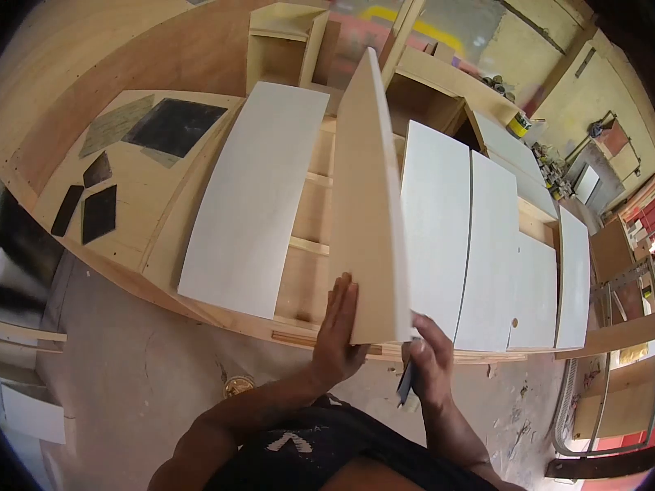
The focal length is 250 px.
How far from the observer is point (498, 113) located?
1547 millimetres

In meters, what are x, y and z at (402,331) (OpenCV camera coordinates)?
(0.075, 0.087, 0.237)

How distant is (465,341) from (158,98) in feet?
4.010

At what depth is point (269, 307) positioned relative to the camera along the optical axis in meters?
0.551

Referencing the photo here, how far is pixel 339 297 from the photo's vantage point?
360 millimetres

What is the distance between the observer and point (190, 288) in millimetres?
505

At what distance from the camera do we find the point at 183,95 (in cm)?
62.7

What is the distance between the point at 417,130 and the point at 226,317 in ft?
3.859

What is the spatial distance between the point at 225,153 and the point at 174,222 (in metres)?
0.233

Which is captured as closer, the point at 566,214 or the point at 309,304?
the point at 309,304

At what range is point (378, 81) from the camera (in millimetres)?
416

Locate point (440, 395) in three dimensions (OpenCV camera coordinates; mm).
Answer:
(147, 201, 267)

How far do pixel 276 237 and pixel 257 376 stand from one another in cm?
91.8

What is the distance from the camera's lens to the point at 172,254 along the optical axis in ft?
1.590

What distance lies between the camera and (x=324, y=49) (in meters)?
1.868

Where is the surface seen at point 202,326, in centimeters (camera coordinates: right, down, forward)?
(-66.7, 42.8, 117.1)

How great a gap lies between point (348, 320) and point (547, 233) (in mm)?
1084

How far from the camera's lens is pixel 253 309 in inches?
20.98

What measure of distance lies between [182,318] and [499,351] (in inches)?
55.99
